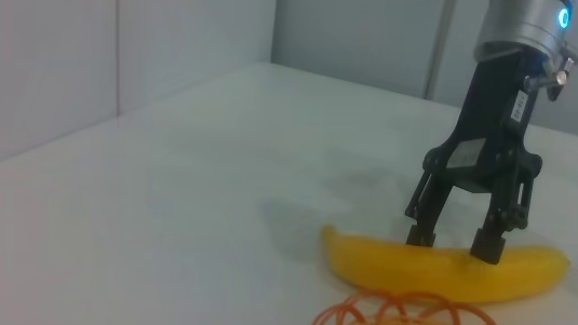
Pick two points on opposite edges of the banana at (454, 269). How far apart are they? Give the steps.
True size ≈ 17.5 cm
Edges: (326, 257), (560, 280)
Size in pixels = √((560 − 326)² + (280 − 257)²) = 235 px
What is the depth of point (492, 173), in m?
0.428
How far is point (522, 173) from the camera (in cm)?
42.8
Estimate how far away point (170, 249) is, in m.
0.475
